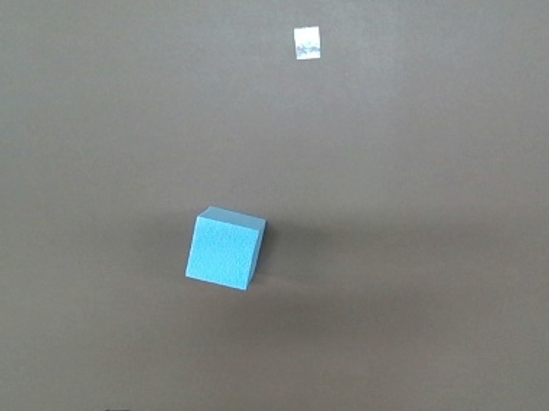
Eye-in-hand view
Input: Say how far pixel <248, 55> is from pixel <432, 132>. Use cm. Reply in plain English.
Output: Roughly 20.0 centimeters in a straight line.
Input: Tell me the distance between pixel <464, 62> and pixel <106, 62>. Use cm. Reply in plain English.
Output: ~35.7 centimeters
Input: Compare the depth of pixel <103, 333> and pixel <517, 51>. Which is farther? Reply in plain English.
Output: The more distant is pixel <103, 333>.
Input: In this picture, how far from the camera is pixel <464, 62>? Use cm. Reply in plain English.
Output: Maybe 54.5 centimeters.
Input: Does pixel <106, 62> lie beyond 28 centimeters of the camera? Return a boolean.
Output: True
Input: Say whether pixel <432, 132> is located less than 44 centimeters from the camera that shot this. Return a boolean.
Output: False
